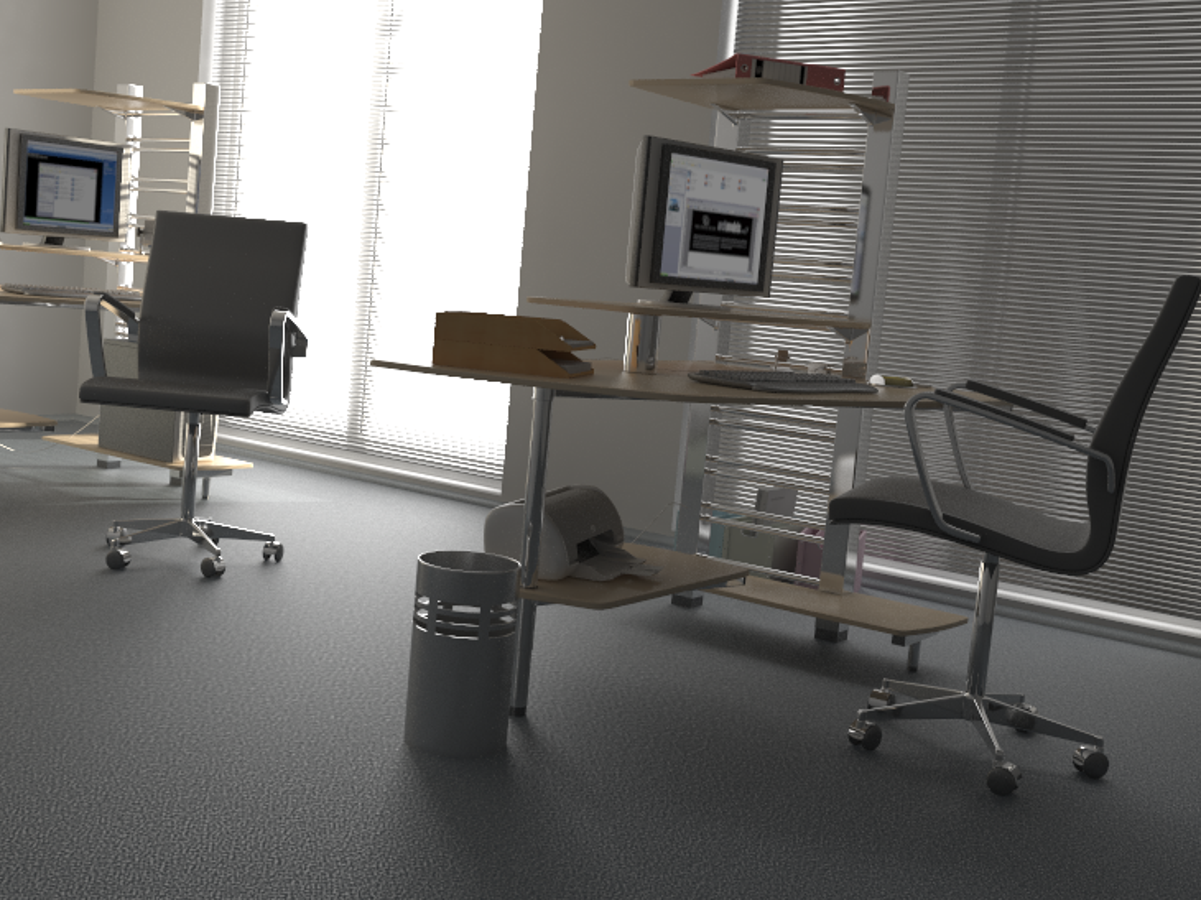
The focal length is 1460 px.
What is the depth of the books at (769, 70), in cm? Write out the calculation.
Endpoints: (694, 74), (843, 89)
Physical size ≈ 39.9 cm
Size in pixels = √((843 − 694)² + (89 − 74)²) = 150 px
Depth = focal length × physical size / size in pixels = 1460 × 39.9 / 150 = 388.4 cm
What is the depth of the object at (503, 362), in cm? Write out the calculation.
Endpoints: (432, 353), (592, 367)
Physical size ≈ 35.6 cm
Size in pixels = √((592 − 432)² + (367 − 353)²) = 161 px
Depth = focal length × physical size / size in pixels = 1460 × 35.6 / 161 = 322.8 cm
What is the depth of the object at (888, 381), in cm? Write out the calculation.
Endpoints: (867, 380), (914, 382)
Physical size ≈ 12.3 cm
Size in pixels = √((914 − 867)² + (382 − 380)²) = 47 px
Depth = focal length × physical size / size in pixels = 1460 × 12.3 / 47 = 382.1 cm
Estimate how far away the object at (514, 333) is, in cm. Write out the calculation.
Endpoints: (434, 329), (590, 339)
Physical size ≈ 34.5 cm
Size in pixels = √((590 − 434)² + (339 − 329)²) = 156 px
Depth = focal length × physical size / size in pixels = 1460 × 34.5 / 156 = 322.9 cm
